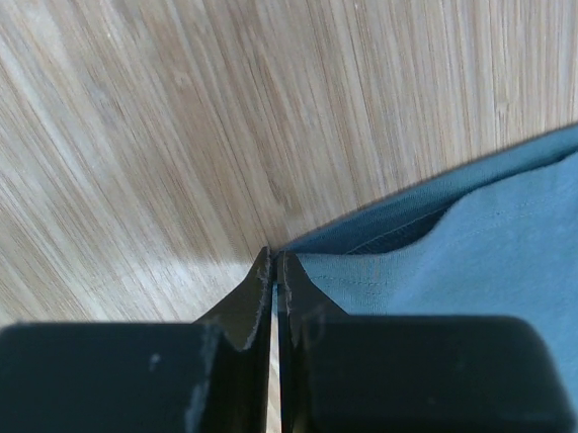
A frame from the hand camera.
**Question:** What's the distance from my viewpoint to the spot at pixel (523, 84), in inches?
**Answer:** The spot at pixel (523, 84) sits about 5.7 in away.

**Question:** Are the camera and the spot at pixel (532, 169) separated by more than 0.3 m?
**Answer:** no

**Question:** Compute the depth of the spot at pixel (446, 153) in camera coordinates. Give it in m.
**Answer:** It's about 0.150 m away.

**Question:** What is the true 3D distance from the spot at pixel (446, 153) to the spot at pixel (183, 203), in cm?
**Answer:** About 9.9 cm, straight-line.

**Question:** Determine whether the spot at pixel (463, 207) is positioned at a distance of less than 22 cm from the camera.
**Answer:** yes

